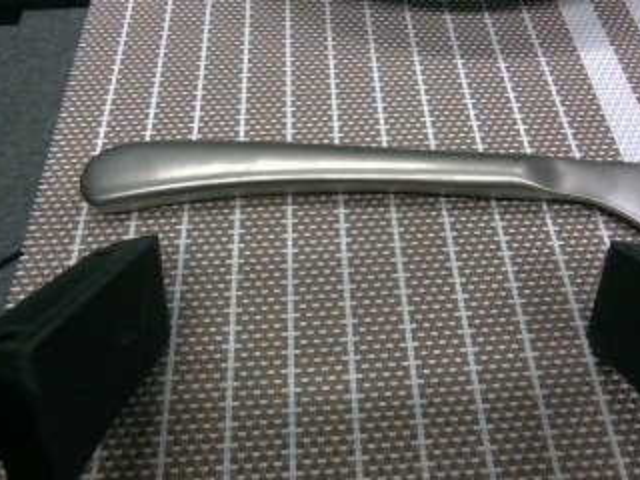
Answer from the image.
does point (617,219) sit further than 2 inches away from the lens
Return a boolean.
True

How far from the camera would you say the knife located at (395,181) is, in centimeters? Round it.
11

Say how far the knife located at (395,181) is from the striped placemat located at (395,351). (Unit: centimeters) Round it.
4

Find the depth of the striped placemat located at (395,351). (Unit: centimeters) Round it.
9

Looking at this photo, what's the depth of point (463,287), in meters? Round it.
0.10

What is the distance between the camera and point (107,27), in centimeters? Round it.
14

